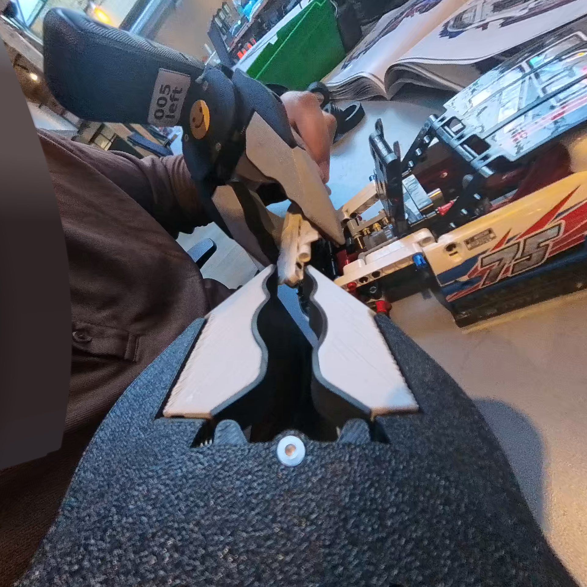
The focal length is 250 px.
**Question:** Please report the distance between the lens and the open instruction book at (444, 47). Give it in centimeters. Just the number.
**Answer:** 23.4

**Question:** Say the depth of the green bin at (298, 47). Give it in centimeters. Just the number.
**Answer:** 45.7

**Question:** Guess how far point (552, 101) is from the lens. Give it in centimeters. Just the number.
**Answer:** 10.5

